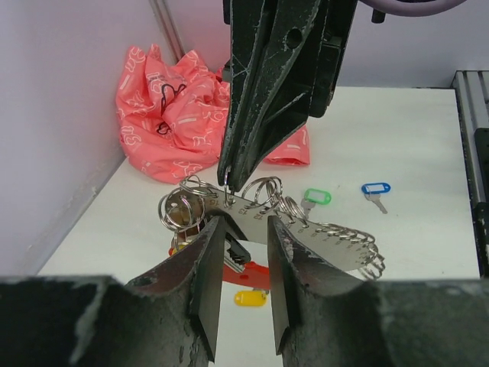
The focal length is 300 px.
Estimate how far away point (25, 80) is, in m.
0.503
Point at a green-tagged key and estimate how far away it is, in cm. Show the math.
Pixel: (315, 195)
Opposite edges: (304, 193), (330, 199)
Size in the image = sqrt((330 - 304)^2 + (199 - 193)^2) = 27 px
Actual size ≈ 4.7 cm
Depth = focal length * actual size / size in the image = 300 * 4.7 / 27 = 52.2 cm
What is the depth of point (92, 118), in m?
0.640
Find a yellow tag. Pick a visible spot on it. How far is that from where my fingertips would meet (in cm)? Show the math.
Where the fingertips would meet: at (244, 221), depth ≈ 14.9 cm
Yellow tag: at (247, 298), depth ≈ 43.9 cm
Ahead = object depth - fingertip depth = 43.9 - 14.9 = 29.0 cm
Right of the fingertips ≈ -0.1 cm
Down from the fingertips ≈ 15.1 cm
Straight-line distance = sqrt(ahead^2 + right^2 + down^2) = sqrt(29.0^2 + (-0.1)^2 + 15.1^2) = 32.7 cm
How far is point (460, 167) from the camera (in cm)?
52.5
